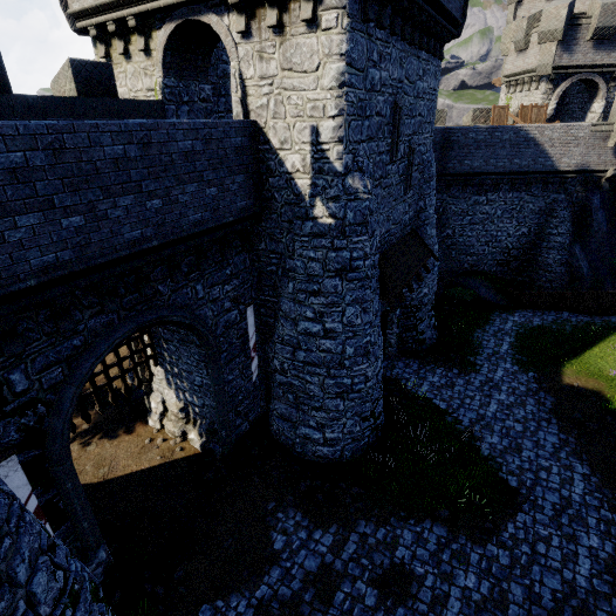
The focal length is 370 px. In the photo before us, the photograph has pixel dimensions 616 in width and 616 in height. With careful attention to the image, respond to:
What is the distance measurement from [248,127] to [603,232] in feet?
81.0

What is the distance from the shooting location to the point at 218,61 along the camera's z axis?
614 inches

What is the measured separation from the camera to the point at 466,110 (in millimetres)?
75323

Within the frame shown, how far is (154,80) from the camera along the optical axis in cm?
1201

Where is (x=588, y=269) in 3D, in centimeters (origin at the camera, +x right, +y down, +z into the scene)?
(1785, -245, 2462)

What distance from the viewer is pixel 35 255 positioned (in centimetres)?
640

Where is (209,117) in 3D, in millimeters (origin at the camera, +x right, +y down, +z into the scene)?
(-3691, -7074, 13732)

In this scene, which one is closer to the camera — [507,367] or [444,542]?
[444,542]

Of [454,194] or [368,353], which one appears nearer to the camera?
[368,353]

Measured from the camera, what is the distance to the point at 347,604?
9.45 m

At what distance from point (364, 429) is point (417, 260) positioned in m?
7.35

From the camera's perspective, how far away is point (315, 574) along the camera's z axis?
10072mm

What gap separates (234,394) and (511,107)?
30333 millimetres

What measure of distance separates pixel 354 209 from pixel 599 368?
15318 mm

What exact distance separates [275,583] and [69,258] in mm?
9438

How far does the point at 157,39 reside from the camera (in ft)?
37.2

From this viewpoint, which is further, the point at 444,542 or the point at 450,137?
the point at 450,137

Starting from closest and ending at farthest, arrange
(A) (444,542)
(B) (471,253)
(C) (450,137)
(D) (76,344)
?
1. (D) (76,344)
2. (A) (444,542)
3. (C) (450,137)
4. (B) (471,253)

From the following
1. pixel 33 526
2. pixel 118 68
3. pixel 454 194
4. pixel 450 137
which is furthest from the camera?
pixel 454 194

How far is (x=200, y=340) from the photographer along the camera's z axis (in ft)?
36.9

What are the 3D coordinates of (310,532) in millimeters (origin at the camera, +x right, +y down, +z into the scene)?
(69, 6608, 11112)

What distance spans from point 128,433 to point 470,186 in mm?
23630

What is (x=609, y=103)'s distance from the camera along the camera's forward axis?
85.2 feet
